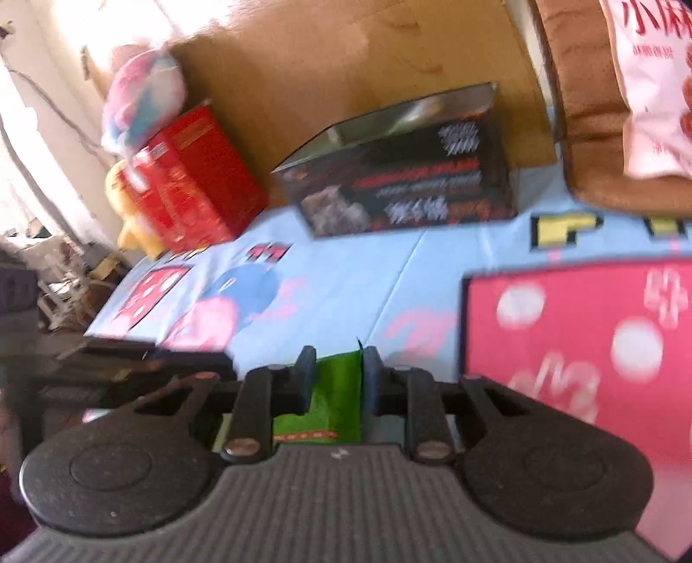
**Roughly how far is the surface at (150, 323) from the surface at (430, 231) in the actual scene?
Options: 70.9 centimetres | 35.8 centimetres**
35.8 centimetres

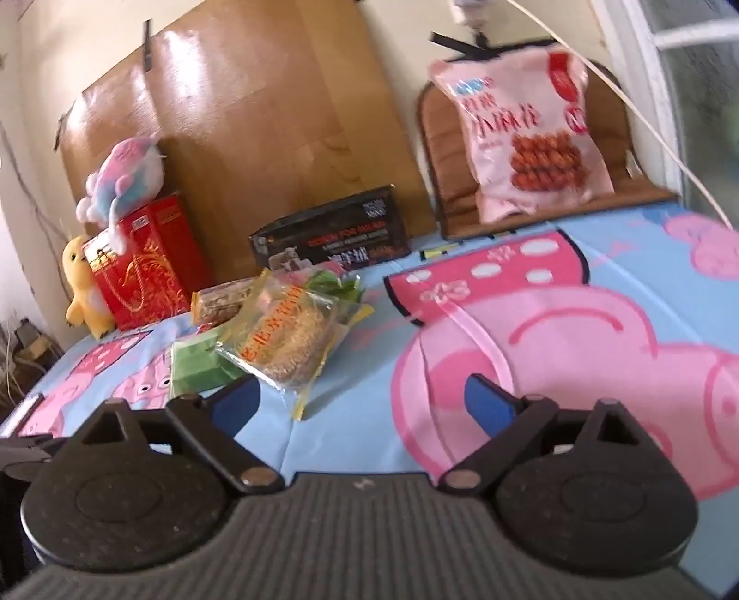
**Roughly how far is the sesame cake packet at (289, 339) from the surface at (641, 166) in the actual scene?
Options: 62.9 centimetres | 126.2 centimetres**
62.9 centimetres

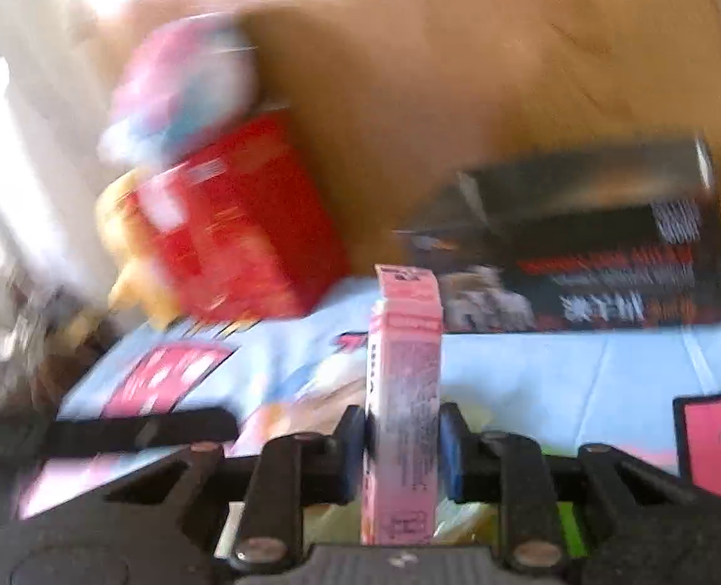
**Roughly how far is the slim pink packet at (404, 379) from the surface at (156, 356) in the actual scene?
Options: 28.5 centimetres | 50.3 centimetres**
50.3 centimetres

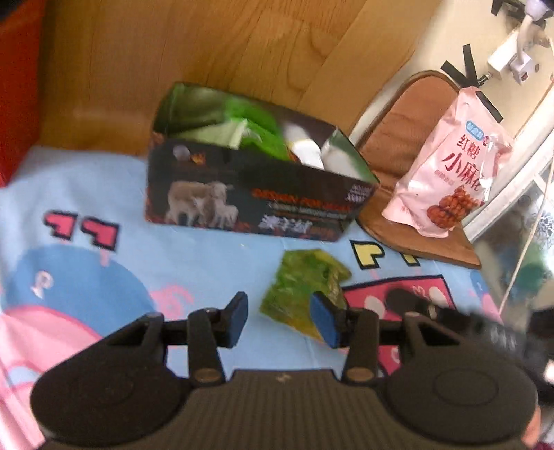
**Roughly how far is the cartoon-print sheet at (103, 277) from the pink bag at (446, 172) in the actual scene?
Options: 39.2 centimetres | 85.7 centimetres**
39.2 centimetres

